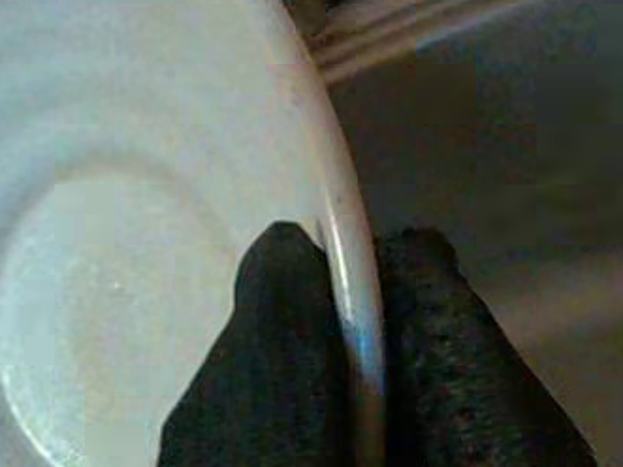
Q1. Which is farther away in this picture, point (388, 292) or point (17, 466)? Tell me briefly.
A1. Point (17, 466) is the farther one.

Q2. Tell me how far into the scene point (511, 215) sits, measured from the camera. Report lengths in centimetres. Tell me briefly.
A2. Looks like 39.6 cm.

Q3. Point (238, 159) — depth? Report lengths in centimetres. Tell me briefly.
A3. It's roughly 11.1 cm from the lens.

